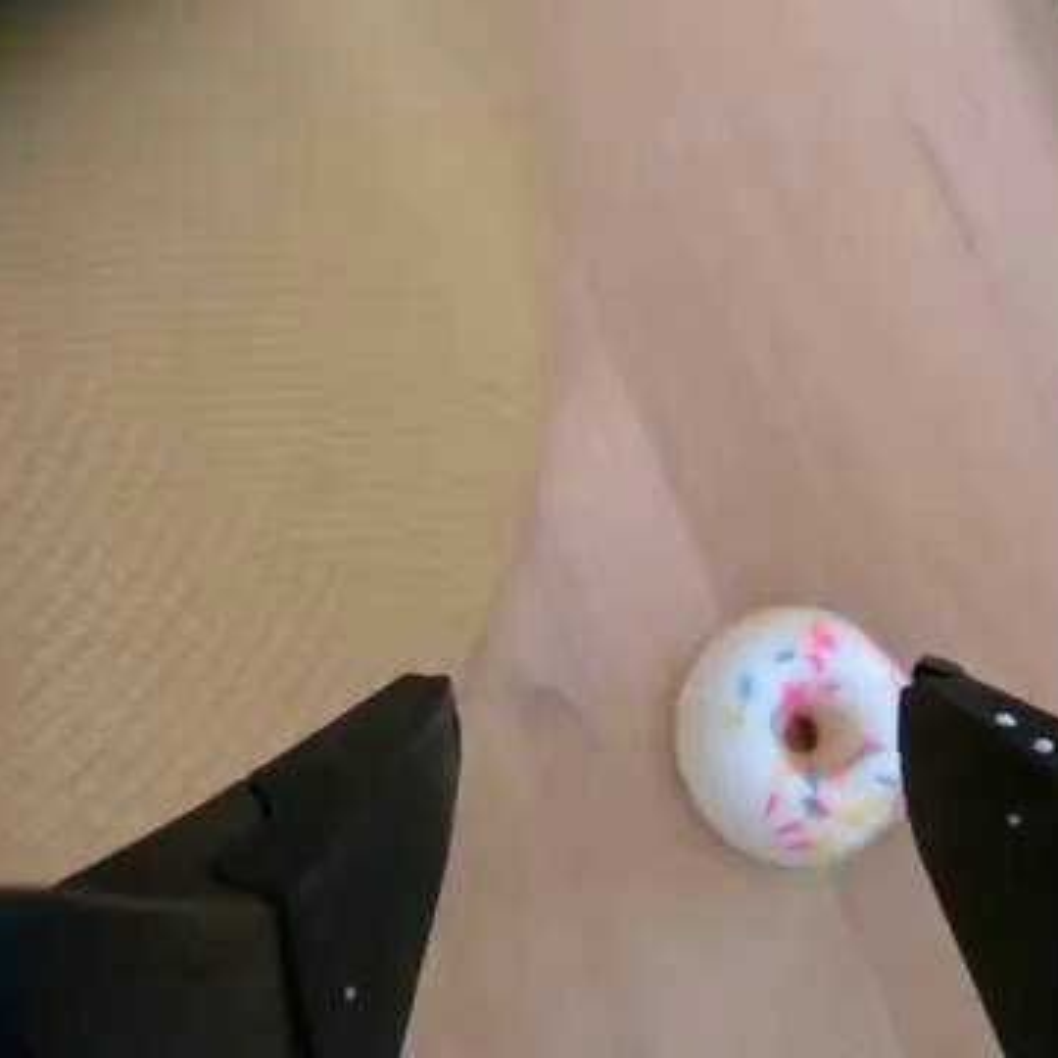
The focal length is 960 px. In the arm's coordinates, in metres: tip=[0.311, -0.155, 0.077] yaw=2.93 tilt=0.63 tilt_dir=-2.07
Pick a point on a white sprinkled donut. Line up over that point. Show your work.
White sprinkled donut: at (797, 733)
Spot straight below the gripper: (559, 729)
Offset right in the image ≈ 0.043 m
Offset up in the image ≈ -0.001 m
Image right, in the arm's axes = (cos(yaw), sin(yaw)) = (cos(2.93), sin(2.93)) = (-0.978, 0.210)
Image up, in the arm's axes = (-sin(yaw), cos(yaw)) = (-0.210, -0.978)
Move = offset right * image right + offset up * image up = 0.043 * (-0.978, 0.210) + (-0.001) * (-0.210, -0.978) = (-0.042, 0.010) m
New position = tip + move = (0.311, -0.155) + (-0.042, 0.010) = (0.269, -0.145) m
Length of the move = sqrt((-0.042)^2 + 0.010^2) = 0.043 m
Lined up before moving (within 0.02 m)? 0.043 >= 0.02, so no
